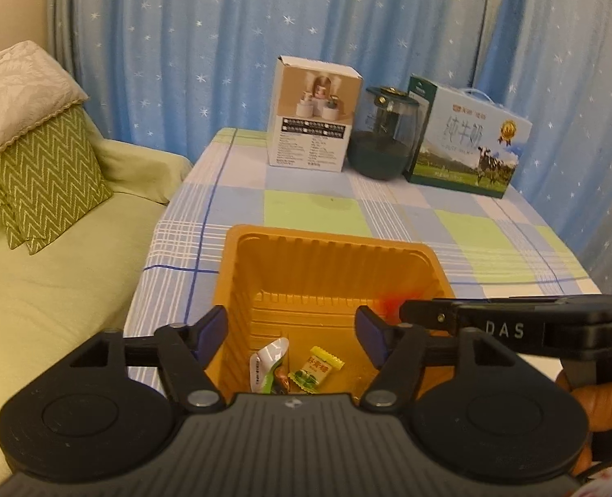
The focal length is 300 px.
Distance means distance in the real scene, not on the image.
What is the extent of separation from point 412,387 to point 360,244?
0.234m

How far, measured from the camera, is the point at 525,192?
77.1 cm

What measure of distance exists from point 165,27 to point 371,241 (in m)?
0.974

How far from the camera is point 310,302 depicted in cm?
31.2

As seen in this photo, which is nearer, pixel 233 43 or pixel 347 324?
pixel 347 324

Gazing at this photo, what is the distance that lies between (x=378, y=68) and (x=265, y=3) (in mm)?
363

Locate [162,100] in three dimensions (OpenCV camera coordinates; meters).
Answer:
(-0.498, -0.515, 0.890)

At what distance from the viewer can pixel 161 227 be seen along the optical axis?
13.79 inches

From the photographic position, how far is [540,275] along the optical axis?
41.7 centimetres

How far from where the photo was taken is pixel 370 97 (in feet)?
1.567

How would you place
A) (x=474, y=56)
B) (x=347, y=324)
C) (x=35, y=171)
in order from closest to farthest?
(x=347, y=324) → (x=474, y=56) → (x=35, y=171)

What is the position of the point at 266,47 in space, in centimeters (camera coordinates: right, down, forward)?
(-10.3, -55.6, 70.7)

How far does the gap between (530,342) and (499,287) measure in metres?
0.337

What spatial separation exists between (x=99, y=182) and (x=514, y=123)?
3.897ft

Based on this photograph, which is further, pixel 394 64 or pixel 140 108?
pixel 140 108

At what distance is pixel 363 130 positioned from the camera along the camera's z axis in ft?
1.774

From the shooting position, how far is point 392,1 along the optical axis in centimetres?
57.5

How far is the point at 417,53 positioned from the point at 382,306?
704mm

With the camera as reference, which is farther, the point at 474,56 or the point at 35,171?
the point at 35,171

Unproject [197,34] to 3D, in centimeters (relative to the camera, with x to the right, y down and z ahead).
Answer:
(-31.3, -62.6, 68.8)

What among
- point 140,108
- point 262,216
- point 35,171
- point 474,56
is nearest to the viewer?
point 262,216

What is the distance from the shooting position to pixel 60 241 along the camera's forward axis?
703mm

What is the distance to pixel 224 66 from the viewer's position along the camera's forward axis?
0.763 m
